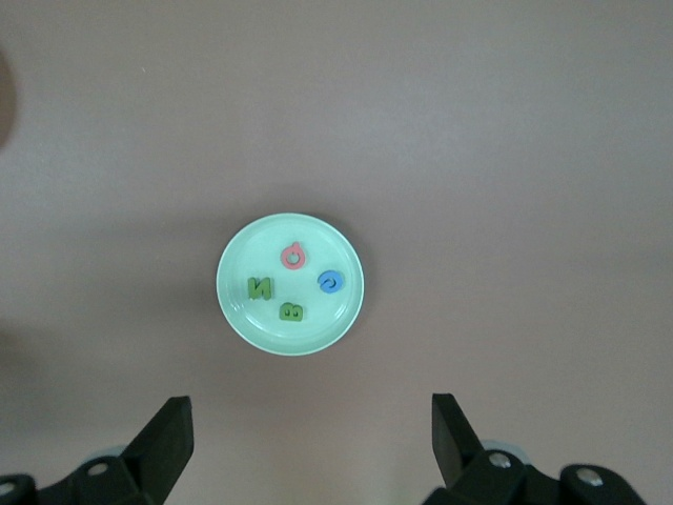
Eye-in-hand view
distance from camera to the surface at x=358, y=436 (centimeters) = 62.0
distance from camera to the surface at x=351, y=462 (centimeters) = 63.0
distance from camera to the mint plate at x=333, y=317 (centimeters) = 57.2
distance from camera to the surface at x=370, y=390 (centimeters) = 60.5
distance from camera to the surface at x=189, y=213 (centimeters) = 55.3
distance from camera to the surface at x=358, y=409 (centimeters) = 61.2
